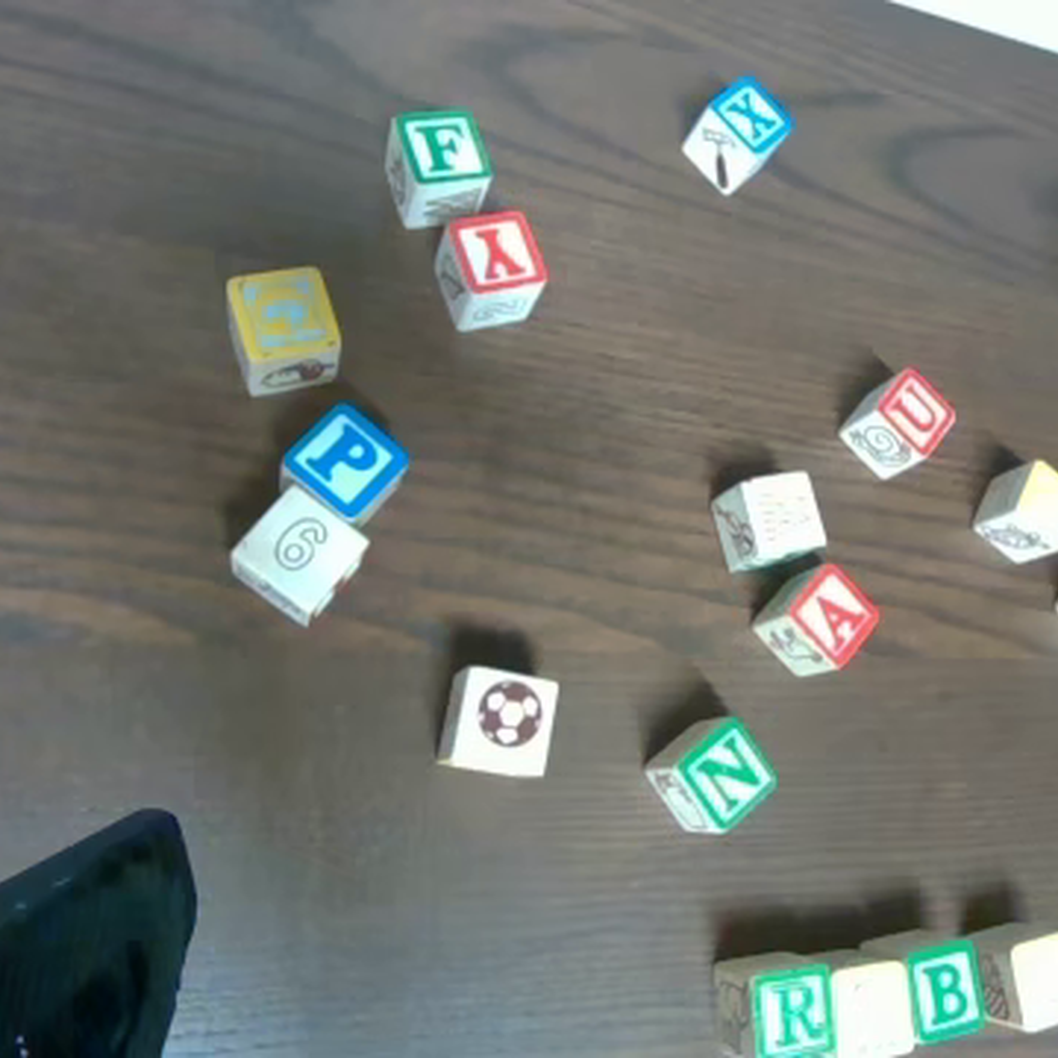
Prompt: Estimate the distance between the camera and the yellow block at 280,312. Reply in plain English.
Response: The photo places the yellow block at 280,312 at a depth of 12.3 in.

Prompt: How wide is the yellow block at 280,312 from the gripper's point of view? Reply in plain English.
Response: The yellow block at 280,312 is roughly 1.2 in across.

